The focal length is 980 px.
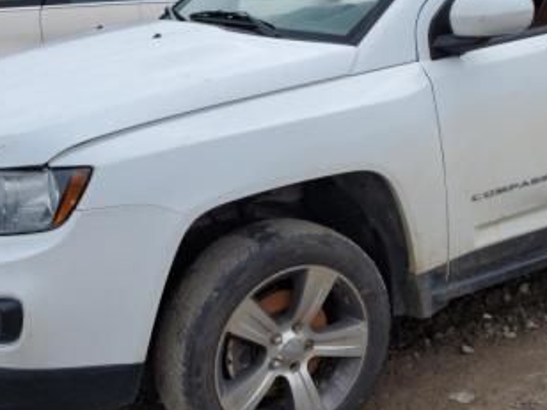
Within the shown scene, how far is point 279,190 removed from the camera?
3141 millimetres

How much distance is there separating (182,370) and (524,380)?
4.49 ft

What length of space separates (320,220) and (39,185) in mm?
991

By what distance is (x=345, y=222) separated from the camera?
3.33 metres

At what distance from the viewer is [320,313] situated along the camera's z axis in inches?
127

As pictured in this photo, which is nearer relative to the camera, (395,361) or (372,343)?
(372,343)

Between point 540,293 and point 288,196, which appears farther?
point 540,293

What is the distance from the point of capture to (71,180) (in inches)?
107

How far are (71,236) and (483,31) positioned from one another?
1444mm

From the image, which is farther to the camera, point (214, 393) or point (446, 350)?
point (446, 350)

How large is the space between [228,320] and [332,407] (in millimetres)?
531

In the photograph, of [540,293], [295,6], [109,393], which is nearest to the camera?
[109,393]

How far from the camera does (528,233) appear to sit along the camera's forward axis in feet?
11.7

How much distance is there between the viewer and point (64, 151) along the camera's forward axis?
2733mm

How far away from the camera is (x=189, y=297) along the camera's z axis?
9.52ft

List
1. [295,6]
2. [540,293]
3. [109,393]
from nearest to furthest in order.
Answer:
[109,393] < [295,6] < [540,293]

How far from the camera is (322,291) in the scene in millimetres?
3105

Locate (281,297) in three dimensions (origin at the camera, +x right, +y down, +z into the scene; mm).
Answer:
(28, 290, 3133)

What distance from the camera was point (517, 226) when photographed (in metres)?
3.52

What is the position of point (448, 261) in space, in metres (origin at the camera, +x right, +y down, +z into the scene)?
(0.61, 0.20, 3.39)

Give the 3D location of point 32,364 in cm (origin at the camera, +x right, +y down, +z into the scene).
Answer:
(-64, 43, 277)

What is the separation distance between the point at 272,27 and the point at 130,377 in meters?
1.34

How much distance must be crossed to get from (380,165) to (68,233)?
100 cm
